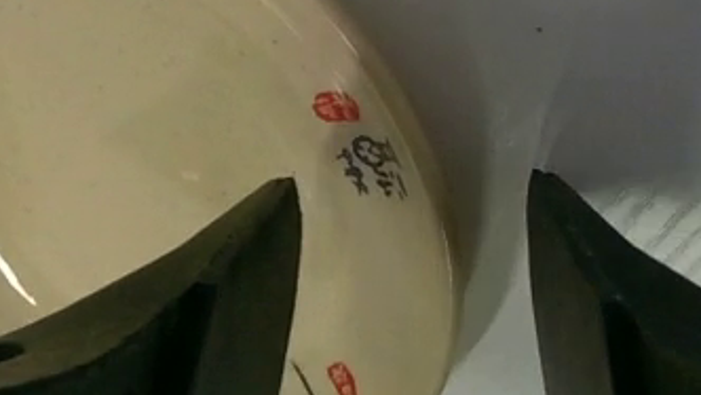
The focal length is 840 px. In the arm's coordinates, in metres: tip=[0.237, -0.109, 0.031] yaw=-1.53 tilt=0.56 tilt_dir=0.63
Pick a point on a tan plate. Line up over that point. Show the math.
Tan plate: at (104, 55)
Going straight down, the gripper lands at: (419, 184)
Offset right in the picture ≈ -0.069 m
Offset up in the picture ≈ 0.016 m
Picture right, in the arm's axes = (cos(yaw), sin(yaw)) = (cos(-1.53), sin(-1.53)) = (0.041, -0.999)
Picture up, in the arm's axes = (-sin(yaw), cos(yaw)) = (0.999, 0.041)
Move = offset right × picture right + offset up × picture up = -0.069 × (0.041, -0.999) + 0.016 × (0.999, 0.041) = (0.013, 0.070) m
Target = tip + move = (0.237, -0.109) + (0.013, 0.070) = (0.250, -0.039) m
Length of the move = √(0.013² + 0.070²) = 0.071 m
Lined up to begin with (within 0.02 m)? 0.071 ≥ 0.02, so no
